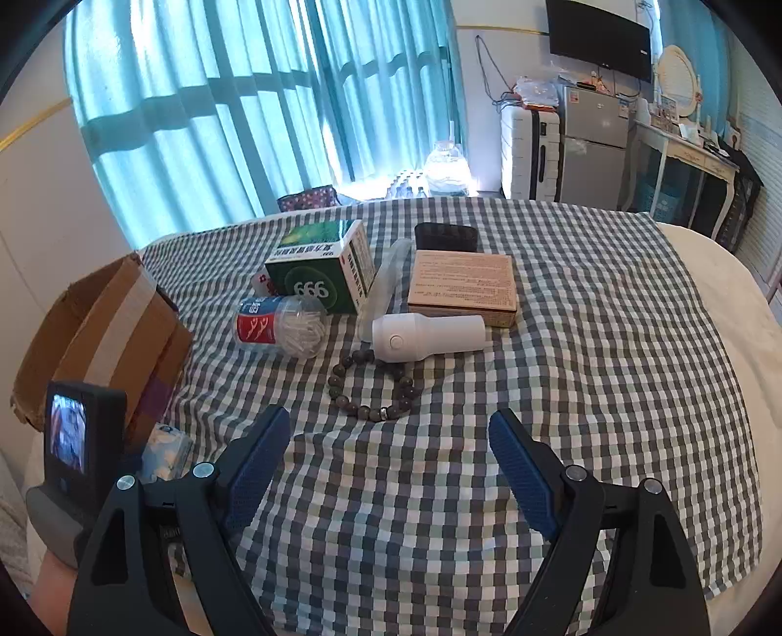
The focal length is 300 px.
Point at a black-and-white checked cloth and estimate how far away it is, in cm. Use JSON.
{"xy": [384, 526], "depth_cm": 17.2}
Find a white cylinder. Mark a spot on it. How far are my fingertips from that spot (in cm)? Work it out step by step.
Where the fingertips would meet: at (392, 412), depth ≈ 12.9 cm
White cylinder: at (400, 336), depth ≈ 23.6 cm
Forward = object depth - fingertip depth = 23.6 - 12.9 = 10.7 cm
Right of the fingertips ≈ 0.7 cm
Down from the fingertips ≈ -3.0 cm
Distance = sqrt(forward^2 + right^2 + down^2) = sqrt(10.7^2 + 0.7^2 + (-3.0)^2) = 11.1 cm
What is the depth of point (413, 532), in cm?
16.7
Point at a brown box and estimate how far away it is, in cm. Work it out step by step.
Position in the image: (449, 283)
Opposite edges: (411, 281), (516, 292)
Apparent span = sqrt((516 - 411)^2 + (292 - 281)^2) = 106 px
Physical span ≈ 9.7 cm
Distance from the camera = focal length * physical span / apparent span = 300 * 9.7 / 106 = 27.5 cm
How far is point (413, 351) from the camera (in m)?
0.236
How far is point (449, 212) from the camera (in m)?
0.390
